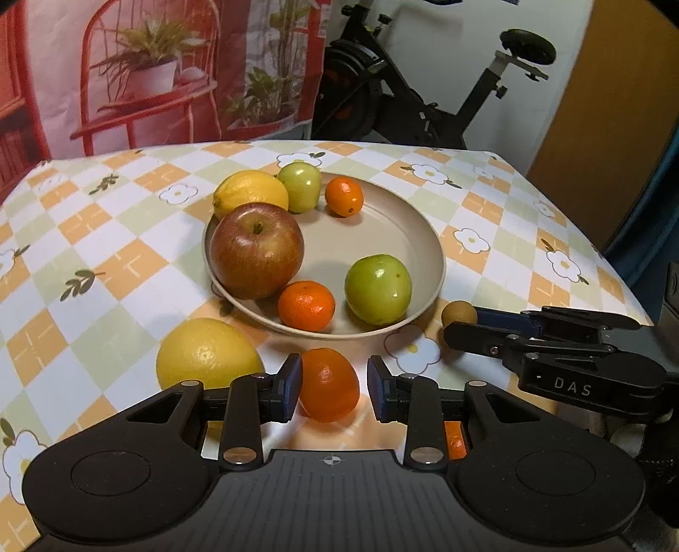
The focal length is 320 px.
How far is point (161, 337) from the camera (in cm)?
19.7
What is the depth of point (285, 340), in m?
0.213
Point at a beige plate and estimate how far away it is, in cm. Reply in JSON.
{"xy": [425, 238], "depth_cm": 27.8}
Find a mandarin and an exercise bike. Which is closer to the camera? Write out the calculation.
Mandarin: at (307, 306), depth ~ 19.6 cm
Exercise bike: at (403, 113), depth ~ 111.0 cm
Compare the depths: 19.6 < 111.0
Closer to the camera: mandarin
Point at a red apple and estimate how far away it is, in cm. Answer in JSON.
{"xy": [257, 251], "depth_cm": 18.7}
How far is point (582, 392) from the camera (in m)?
0.112
